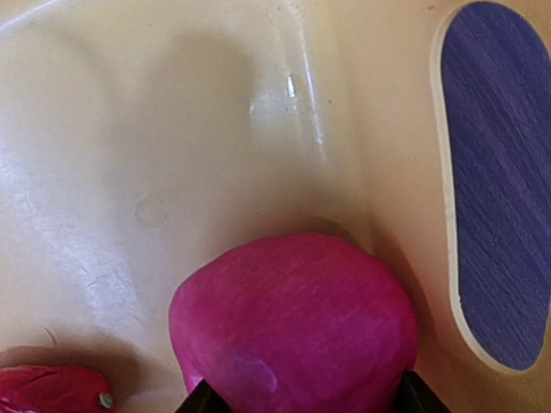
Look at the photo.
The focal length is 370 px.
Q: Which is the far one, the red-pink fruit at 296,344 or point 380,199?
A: point 380,199
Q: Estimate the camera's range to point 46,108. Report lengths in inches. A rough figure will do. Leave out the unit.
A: 4
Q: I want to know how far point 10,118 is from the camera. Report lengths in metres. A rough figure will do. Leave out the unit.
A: 0.11
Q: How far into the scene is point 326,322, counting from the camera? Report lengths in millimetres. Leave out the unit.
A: 81
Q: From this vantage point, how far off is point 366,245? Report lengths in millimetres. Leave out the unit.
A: 130
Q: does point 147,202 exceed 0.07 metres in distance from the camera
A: Yes.
